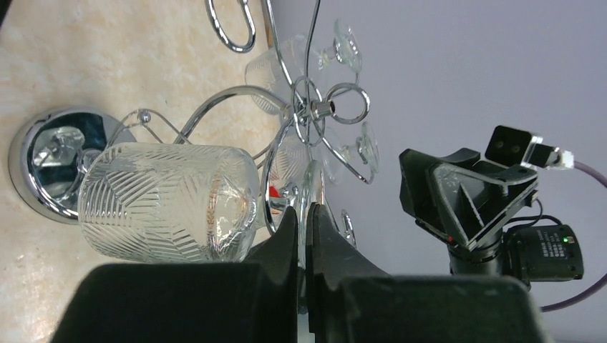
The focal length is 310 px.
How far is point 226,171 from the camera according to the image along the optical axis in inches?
5.77

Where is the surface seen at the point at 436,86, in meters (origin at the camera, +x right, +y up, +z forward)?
(0.309, 0.207, 0.746)

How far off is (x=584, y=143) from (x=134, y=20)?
0.88 meters

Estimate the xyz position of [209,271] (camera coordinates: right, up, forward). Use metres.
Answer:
(-0.011, -0.011, 0.034)

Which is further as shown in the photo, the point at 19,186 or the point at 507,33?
the point at 507,33

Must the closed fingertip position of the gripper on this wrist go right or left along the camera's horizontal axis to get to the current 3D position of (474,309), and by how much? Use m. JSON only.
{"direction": "right", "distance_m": 0.017}

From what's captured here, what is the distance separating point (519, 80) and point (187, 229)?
77.6 centimetres

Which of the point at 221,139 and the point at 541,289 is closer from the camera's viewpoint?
the point at 221,139

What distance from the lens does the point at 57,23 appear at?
1.250ft

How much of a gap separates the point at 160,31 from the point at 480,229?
1.827ft

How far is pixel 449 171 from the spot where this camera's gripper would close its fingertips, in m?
0.15

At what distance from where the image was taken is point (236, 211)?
14.5 centimetres

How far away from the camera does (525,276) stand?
31.2 cm

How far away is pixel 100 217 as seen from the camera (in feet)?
0.43

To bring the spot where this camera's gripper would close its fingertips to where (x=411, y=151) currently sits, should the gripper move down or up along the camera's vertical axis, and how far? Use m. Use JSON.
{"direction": "up", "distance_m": 0.037}

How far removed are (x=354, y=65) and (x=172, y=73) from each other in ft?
1.21

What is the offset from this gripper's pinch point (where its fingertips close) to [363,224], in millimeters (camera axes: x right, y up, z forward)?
(153, -130, 719)

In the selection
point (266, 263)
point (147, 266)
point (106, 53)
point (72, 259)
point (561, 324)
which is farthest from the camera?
point (561, 324)

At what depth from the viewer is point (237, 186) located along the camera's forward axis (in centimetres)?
14.8

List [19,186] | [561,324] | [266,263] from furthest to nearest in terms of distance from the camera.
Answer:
[561,324] → [19,186] → [266,263]

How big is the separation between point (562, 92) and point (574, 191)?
21.0 cm

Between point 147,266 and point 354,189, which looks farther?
point 354,189

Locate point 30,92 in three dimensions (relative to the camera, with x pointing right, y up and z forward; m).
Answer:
(-0.316, 0.090, 0.348)

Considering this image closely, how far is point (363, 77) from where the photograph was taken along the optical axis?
822 millimetres

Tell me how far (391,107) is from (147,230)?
0.75 metres

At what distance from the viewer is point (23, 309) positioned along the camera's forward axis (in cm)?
32.0

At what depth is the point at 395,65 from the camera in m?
0.78
